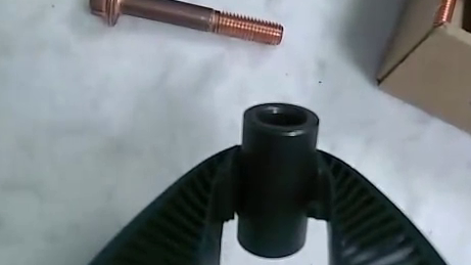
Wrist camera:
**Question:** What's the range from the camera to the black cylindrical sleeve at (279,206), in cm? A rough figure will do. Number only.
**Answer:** 12

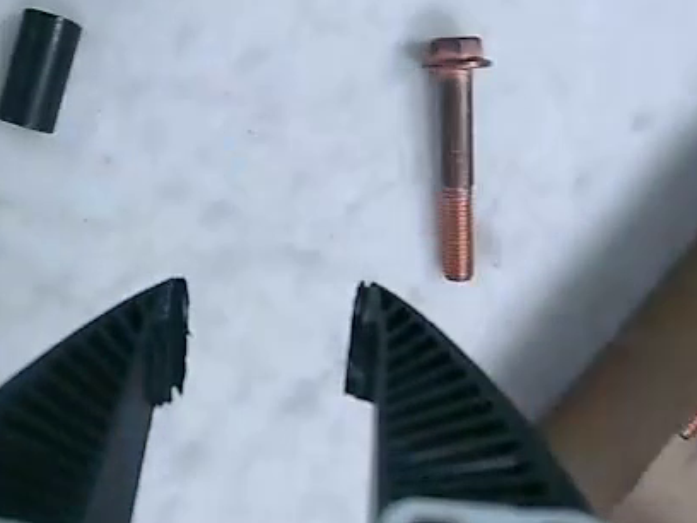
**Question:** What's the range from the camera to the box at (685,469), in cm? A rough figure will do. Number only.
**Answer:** 24

